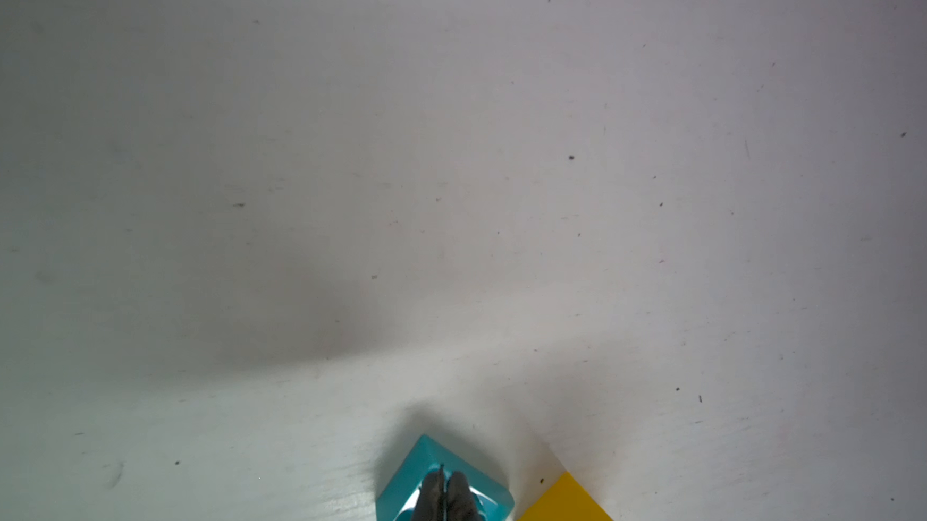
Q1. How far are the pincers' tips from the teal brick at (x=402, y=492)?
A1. 45 mm

